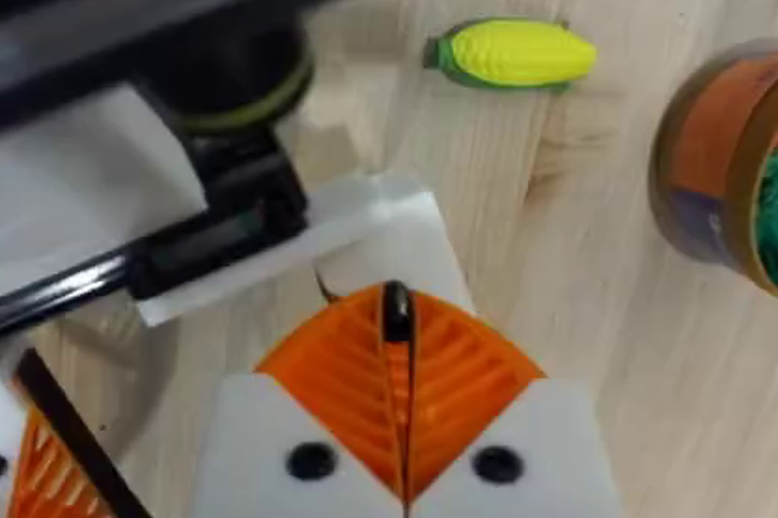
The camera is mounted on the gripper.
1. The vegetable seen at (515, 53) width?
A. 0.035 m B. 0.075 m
A.
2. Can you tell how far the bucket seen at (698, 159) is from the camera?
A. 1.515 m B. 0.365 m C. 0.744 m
B.
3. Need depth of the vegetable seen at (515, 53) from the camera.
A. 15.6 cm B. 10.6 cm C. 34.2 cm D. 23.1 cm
C.
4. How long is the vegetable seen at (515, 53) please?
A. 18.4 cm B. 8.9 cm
B.
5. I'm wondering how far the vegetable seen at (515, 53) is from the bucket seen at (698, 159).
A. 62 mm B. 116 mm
B.
